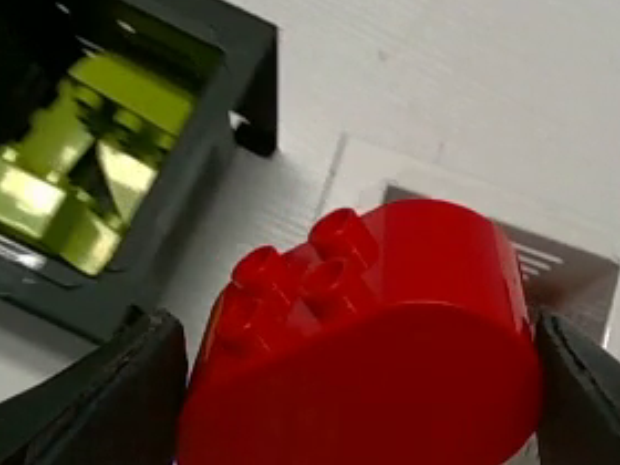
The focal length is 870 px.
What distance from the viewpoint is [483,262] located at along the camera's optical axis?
13.9 centimetres

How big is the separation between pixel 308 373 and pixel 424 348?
1.8cm

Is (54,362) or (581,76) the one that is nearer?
(54,362)

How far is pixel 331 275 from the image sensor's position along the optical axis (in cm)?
13.9

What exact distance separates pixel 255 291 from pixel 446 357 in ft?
0.117

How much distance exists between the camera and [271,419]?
13.6cm

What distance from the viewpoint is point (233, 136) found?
380mm

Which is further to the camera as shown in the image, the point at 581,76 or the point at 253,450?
the point at 581,76

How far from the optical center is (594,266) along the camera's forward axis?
26.0 cm

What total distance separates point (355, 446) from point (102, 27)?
19.6cm

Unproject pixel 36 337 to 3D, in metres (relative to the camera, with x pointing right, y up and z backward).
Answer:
(-0.112, -0.043, -0.370)

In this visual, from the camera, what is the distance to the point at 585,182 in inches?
15.44

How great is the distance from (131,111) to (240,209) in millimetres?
94

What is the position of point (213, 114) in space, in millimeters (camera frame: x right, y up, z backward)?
(-27, 34, -255)

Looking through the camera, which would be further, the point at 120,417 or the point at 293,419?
the point at 293,419

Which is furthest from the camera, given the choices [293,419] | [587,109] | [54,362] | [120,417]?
[587,109]

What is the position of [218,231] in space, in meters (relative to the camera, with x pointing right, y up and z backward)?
(-0.039, 0.000, -0.381)

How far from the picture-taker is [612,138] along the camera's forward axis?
397mm

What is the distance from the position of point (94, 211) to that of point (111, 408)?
0.221m

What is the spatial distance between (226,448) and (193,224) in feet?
0.812

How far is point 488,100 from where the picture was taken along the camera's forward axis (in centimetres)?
39.8

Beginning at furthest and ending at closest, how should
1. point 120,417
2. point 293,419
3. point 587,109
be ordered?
1. point 587,109
2. point 293,419
3. point 120,417

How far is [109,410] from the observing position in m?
0.111
